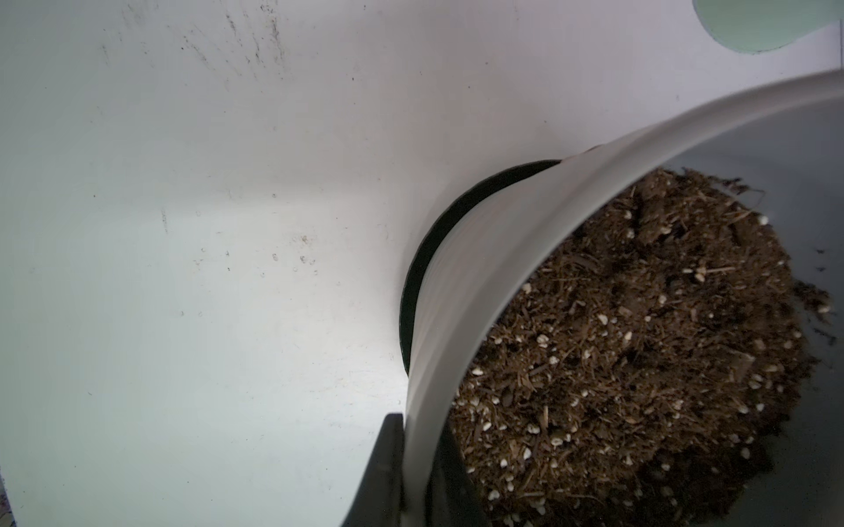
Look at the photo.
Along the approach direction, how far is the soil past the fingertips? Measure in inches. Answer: 1.6 inches
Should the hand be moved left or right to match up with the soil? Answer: right
